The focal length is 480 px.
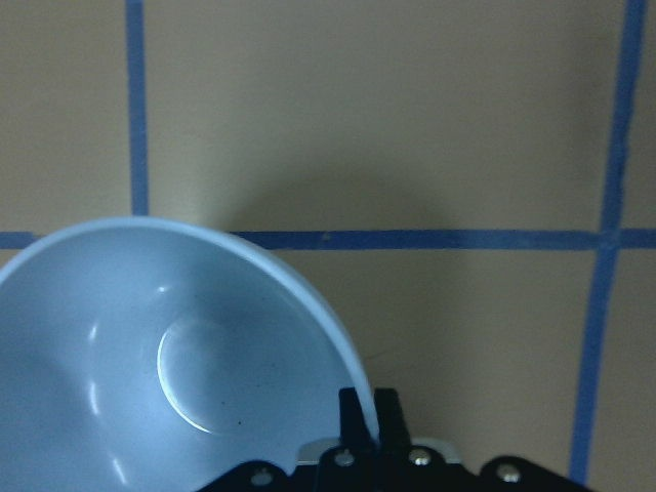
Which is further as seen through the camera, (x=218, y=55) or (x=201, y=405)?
(x=218, y=55)

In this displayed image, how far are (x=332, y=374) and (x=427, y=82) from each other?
0.477ft

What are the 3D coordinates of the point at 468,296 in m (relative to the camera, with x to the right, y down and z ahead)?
(0.071, 0.025, 0.243)

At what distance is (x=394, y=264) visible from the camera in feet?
0.805

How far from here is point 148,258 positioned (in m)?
0.173

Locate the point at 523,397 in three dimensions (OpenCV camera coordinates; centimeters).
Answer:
(10.0, 7.8, 24.7)

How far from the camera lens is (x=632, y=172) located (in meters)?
0.226

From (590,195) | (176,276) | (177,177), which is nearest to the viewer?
(176,276)

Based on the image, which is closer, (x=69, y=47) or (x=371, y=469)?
(x=371, y=469)

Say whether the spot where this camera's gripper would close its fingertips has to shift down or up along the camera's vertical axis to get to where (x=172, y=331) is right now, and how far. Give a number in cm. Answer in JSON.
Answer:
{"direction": "up", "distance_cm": 2.4}

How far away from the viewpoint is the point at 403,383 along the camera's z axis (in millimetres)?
253

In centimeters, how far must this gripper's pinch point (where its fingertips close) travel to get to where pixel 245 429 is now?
6.0

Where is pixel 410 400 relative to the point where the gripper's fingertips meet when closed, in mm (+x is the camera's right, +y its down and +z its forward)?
(30, 24, 94)

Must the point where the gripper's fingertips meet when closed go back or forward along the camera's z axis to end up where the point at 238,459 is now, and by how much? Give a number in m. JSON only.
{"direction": "forward", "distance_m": 0.032}

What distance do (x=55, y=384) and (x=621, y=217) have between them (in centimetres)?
25.3

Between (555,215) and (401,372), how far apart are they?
11.1cm

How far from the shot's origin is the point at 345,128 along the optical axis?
0.782ft

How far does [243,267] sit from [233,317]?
0.072 ft

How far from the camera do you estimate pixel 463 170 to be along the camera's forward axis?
0.235m

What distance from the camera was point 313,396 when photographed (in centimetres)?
18.6

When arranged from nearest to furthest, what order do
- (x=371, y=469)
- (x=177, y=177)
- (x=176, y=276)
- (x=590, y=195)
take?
(x=371, y=469), (x=176, y=276), (x=590, y=195), (x=177, y=177)

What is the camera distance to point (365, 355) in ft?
0.831

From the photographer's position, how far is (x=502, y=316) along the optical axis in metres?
0.243

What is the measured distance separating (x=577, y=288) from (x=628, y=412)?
0.071 metres

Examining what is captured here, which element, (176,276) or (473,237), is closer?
(176,276)

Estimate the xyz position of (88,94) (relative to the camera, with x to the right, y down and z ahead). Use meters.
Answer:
(-0.128, -0.081, 0.251)

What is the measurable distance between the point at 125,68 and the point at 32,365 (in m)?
0.159
